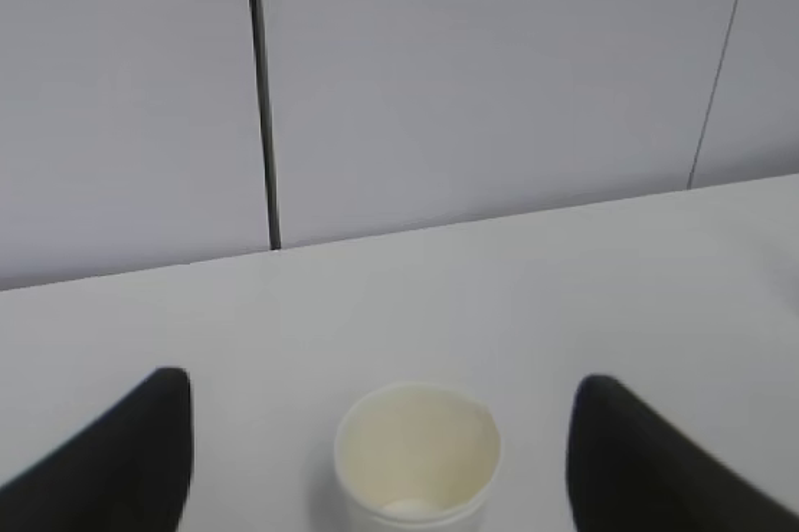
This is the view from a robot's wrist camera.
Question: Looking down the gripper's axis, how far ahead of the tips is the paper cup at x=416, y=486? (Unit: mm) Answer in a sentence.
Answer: Moving straight along its axis, the tool tip reaches the level of the paper cup at x=416, y=486 after 195 millimeters.

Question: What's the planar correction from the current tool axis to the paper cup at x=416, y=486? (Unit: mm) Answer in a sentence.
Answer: The in-plane displacement between the gripper axis and the paper cup at x=416, y=486 amounts to 19 millimeters right and 191 millimeters down.

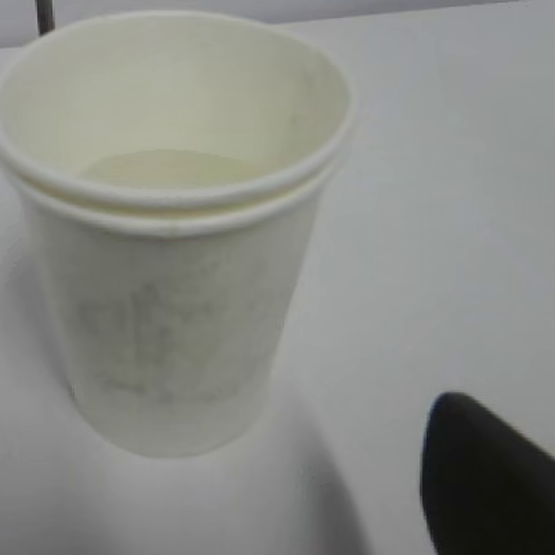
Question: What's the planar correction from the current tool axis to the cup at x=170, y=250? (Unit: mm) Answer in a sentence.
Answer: The in-plane displacement between the gripper axis and the cup at x=170, y=250 amounts to 7 millimeters left and 33 millimeters up.

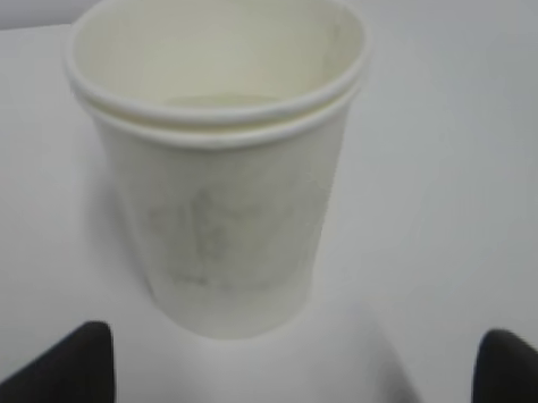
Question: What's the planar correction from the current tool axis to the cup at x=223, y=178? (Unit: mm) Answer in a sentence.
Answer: The in-plane displacement between the gripper axis and the cup at x=223, y=178 amounts to 16 millimeters left and 37 millimeters up.

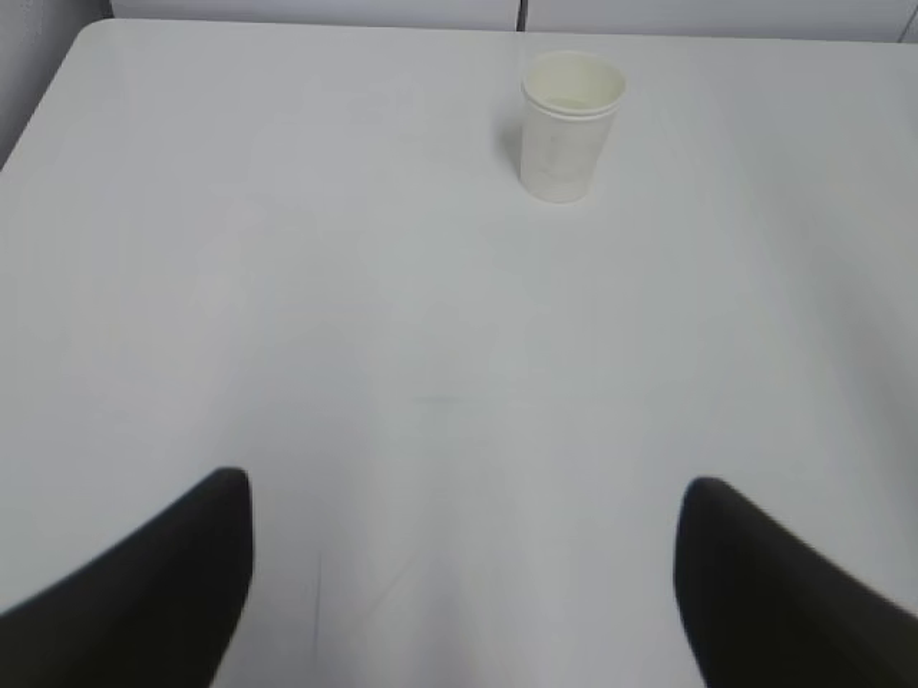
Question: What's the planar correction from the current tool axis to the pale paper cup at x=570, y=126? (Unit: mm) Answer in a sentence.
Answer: The in-plane displacement between the gripper axis and the pale paper cup at x=570, y=126 amounts to 66 millimeters right and 26 millimeters up.

